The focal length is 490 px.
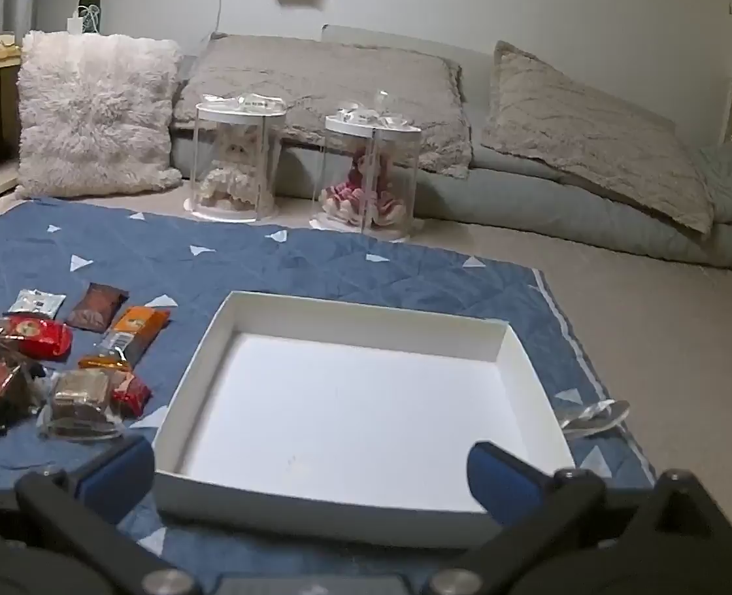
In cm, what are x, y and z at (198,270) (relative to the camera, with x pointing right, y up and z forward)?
(-23.9, 4.1, 66.5)

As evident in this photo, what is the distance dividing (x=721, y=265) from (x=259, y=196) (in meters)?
1.285

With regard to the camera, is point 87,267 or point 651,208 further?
point 651,208

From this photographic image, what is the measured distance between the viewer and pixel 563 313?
0.722 meters

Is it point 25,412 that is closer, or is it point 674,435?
point 25,412

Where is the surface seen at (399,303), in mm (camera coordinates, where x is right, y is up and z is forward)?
(46, -8, 666)

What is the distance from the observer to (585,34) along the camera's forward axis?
1.227 m

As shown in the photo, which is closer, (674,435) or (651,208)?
(674,435)

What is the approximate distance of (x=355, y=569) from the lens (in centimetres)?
29.8

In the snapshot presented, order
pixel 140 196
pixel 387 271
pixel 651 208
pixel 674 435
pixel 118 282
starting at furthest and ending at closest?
pixel 651 208 > pixel 140 196 > pixel 387 271 > pixel 118 282 > pixel 674 435

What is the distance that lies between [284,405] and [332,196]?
1.870 ft

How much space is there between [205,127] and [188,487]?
79.4 centimetres

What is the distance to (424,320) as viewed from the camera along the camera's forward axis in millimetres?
540

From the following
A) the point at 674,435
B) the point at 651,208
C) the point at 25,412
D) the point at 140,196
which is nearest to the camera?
the point at 25,412

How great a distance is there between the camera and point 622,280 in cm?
94.3

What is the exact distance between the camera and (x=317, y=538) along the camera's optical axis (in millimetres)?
314

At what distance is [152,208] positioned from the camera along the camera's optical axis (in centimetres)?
89.9

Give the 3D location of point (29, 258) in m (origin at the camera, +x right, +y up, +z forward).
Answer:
(-0.494, 0.067, 0.593)

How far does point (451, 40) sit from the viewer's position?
1.265 metres

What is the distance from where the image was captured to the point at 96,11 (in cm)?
111.3

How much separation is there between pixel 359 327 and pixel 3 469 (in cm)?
39.1

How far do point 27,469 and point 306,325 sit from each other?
32.9 centimetres

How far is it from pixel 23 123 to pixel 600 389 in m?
1.122
